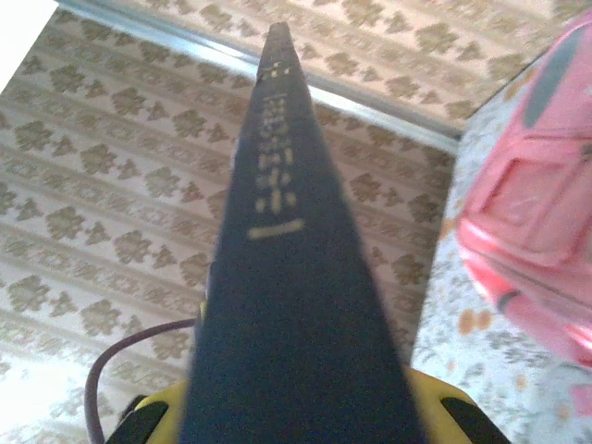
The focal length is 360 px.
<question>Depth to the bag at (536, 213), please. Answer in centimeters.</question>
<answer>It's roughly 31.4 cm from the lens.</answer>
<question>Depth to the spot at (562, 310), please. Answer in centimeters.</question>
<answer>It's roughly 25.8 cm from the lens.</answer>
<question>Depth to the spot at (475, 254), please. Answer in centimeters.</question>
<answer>It's roughly 39.1 cm from the lens.</answer>
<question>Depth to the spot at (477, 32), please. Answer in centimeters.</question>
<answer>It's roughly 57.5 cm from the lens.</answer>
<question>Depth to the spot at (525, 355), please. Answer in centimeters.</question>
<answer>It's roughly 39.4 cm from the lens.</answer>
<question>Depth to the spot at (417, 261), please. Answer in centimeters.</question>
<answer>It's roughly 76.9 cm from the lens.</answer>
